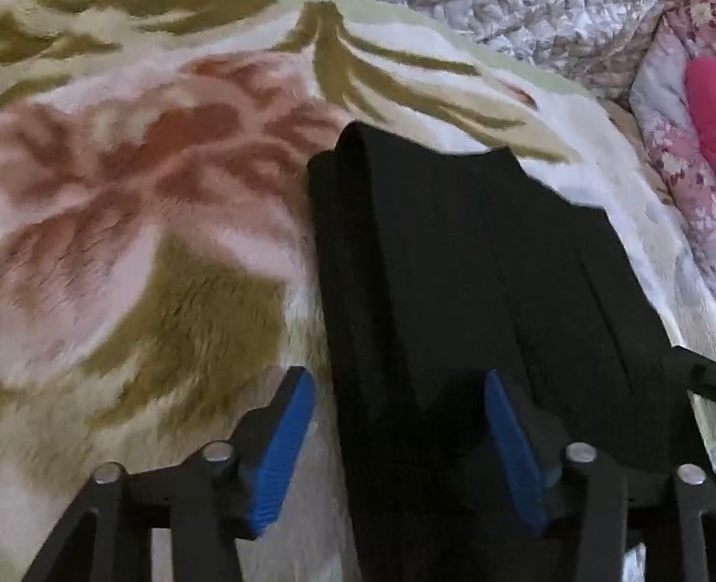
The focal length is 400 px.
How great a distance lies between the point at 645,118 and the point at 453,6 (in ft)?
1.14

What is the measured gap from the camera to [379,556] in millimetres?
98

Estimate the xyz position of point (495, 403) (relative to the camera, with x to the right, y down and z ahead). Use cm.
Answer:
(3.7, 3.2, 10.1)

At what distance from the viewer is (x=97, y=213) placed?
13.1 centimetres

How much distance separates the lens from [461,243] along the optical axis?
0.14 meters

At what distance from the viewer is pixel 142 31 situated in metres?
0.18

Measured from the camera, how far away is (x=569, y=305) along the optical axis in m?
0.16

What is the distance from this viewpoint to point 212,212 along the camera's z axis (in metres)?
0.14

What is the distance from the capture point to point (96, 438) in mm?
94

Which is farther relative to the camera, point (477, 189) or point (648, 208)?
point (648, 208)

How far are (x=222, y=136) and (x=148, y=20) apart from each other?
13.1cm

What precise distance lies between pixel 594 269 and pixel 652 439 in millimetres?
95

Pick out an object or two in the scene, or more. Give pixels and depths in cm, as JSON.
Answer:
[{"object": "black pants", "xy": [466, 317], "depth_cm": 12.8}, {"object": "cream plush blanket", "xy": [101, 241], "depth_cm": 12.6}]

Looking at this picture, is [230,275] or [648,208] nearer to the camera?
[230,275]

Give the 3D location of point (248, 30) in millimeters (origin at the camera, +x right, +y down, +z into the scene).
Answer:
(-79, -174, 219)

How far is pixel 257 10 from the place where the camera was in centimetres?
23.4

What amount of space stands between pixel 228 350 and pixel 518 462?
0.09 m

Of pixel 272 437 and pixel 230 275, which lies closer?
pixel 272 437
